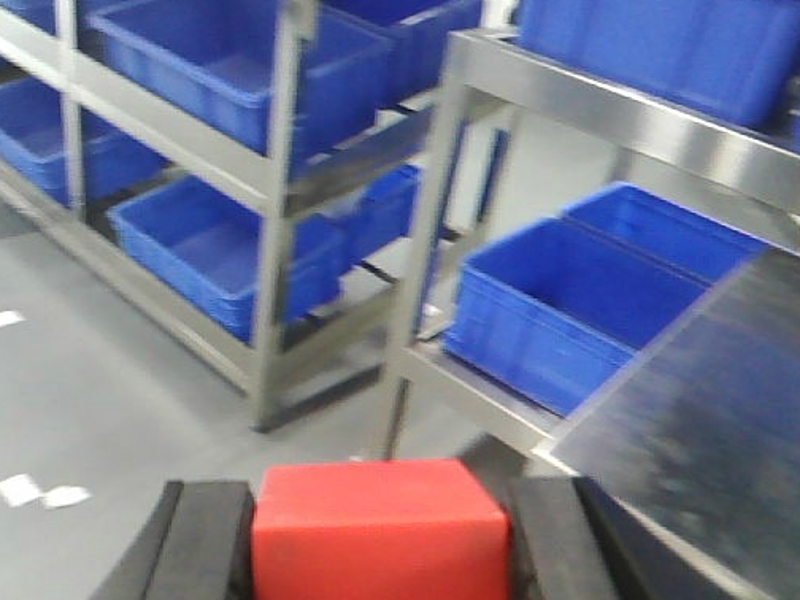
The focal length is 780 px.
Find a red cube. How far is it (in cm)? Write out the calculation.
Location: (380, 559)
Endpoints: (256, 594), (507, 592)
Size in pixels = sqrt((507 - 256)^2 + (594 - 592)^2) = 251 px
Physical size ≈ 3.3 cm
Depth = focal length * physical size / size in pixels = 780 * 3.3 / 251 = 10.3 cm
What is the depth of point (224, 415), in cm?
163.7
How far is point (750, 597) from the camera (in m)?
0.439
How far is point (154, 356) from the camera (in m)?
1.760
